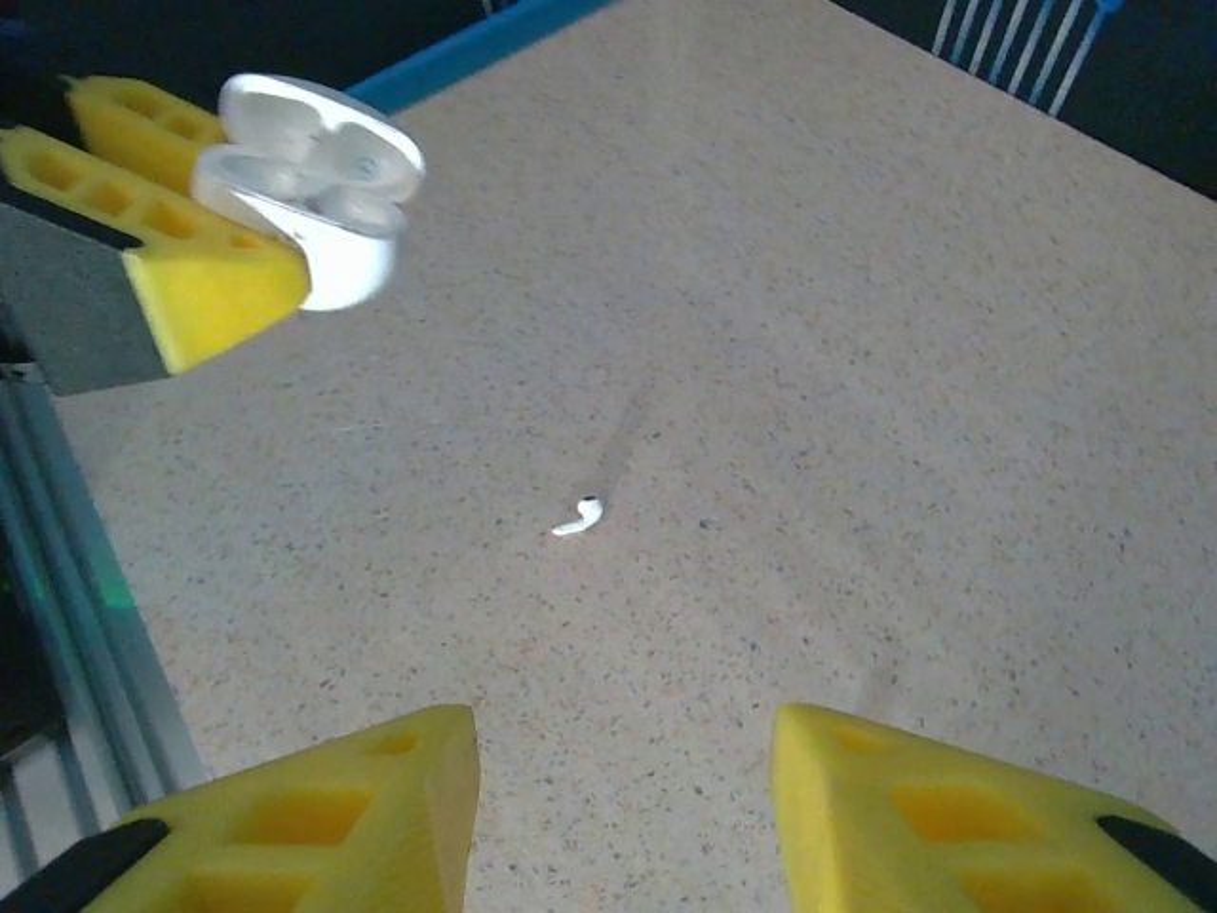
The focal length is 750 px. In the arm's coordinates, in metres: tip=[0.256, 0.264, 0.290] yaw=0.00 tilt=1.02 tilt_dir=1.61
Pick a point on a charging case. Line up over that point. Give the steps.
Charging case: pixel (314, 170)
Going straight down, the gripper lands at: (665, 875)
Error right in the image ≈ -0.075 m
Error up in the image ≈ 0.139 m
Image right, in the arm's axes = (cos(yaw), sin(yaw)) = (cos(0.00), sin(0.00)) = (1.000, 0.000)
Image up, in the arm's axes = (-sin(yaw), cos(yaw)) = (0.000, 1.000)
Move = error right × image right + error up × image up = -0.075 × (1.000, 0.000) + 0.139 × (0.000, 1.000) = (-0.075, 0.139) m
New position = tip + move = (0.256, 0.264) + (-0.075, 0.139) = (0.181, 0.403) m
Length of the move = √((-0.075)² + 0.139²) = 0.158 m
Lined up before the move (within 0.02 m)? 0.158 ≥ 0.02, so no
